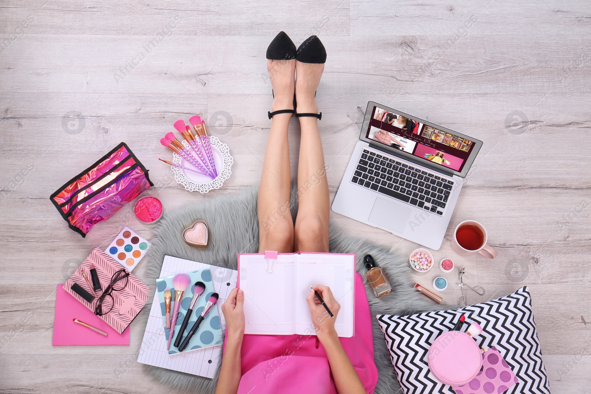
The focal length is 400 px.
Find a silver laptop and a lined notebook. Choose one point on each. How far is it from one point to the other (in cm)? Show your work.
Silver laptop: at (405, 175), depth ~ 112.7 cm
Lined notebook: at (156, 326), depth ~ 111.1 cm
Difference across the image ~ 81.3 cm
Depth difference = 112.7 - 111.1 = 1.6 cm
Total distance = sqrt(difference across the image**2 + depth difference**2) = sqrt(81.3**2 + 1.6**2) = 81.3 cm
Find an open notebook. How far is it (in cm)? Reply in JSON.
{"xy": [292, 290], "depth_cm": 103.9}
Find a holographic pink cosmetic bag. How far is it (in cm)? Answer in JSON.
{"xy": [102, 189], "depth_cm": 107.8}
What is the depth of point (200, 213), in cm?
117.5
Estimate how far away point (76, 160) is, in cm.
120.1
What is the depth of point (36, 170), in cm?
119.0
